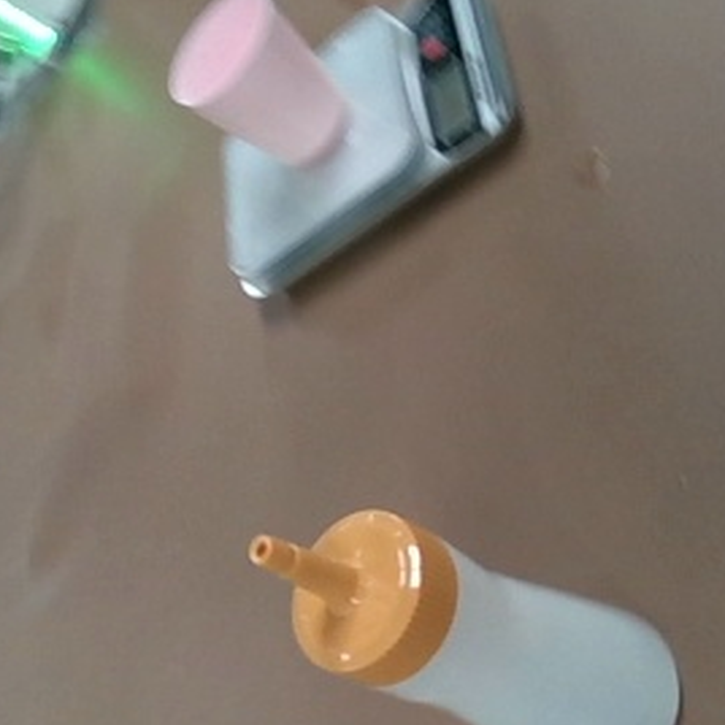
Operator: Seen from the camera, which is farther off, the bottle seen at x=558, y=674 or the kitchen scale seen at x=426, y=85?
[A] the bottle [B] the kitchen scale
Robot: [B]
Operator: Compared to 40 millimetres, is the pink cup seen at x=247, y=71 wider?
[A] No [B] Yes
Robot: [B]
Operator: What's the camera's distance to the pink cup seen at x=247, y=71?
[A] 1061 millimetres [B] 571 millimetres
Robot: [B]
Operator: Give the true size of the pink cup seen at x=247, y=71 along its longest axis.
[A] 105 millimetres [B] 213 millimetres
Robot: [A]
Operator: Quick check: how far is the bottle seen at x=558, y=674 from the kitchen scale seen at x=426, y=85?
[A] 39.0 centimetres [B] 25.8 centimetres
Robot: [A]
